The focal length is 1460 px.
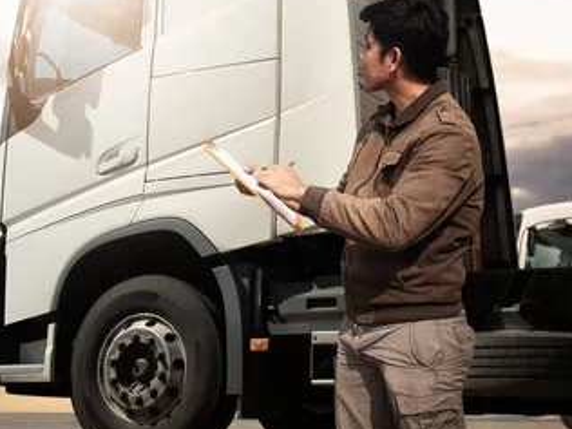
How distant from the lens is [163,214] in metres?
8.72

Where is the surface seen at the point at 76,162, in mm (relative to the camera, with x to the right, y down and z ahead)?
(-1323, -332, 9239)

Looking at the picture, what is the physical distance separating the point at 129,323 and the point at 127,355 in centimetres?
20

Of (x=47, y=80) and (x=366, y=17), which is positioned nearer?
(x=366, y=17)

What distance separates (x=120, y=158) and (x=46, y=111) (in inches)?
30.1

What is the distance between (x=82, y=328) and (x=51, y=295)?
1.13ft

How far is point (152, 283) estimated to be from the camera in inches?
351

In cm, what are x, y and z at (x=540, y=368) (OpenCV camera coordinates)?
(137, 83, 792)

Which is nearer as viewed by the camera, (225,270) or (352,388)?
(352,388)

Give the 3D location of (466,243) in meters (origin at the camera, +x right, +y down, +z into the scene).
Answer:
(0.47, 0.08, 3.85)

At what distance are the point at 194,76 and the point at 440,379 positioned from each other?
5.19 meters

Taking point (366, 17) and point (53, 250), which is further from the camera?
point (53, 250)

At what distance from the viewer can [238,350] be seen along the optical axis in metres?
8.43

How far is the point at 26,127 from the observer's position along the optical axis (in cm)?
958

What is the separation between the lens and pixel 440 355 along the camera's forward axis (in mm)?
3710

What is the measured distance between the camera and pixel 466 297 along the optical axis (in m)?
8.34

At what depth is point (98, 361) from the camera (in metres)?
9.06

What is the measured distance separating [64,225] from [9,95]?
1.08 meters

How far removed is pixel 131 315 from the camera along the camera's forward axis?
8.99 m

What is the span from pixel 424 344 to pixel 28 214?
20.3 ft

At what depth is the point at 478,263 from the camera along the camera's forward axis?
9316mm
